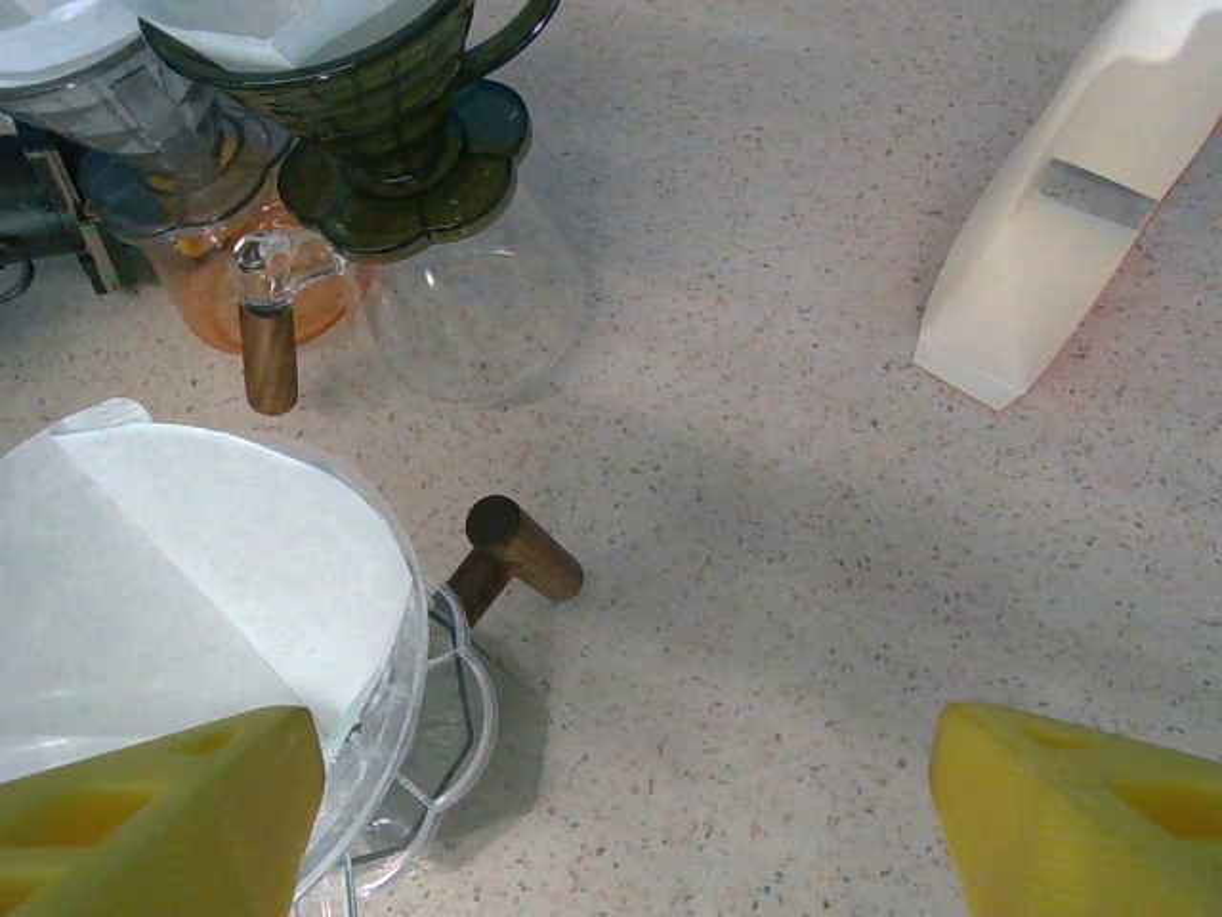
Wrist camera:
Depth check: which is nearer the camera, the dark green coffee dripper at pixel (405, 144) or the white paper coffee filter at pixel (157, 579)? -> the white paper coffee filter
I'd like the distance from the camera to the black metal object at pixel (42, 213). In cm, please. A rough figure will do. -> 35 centimeters
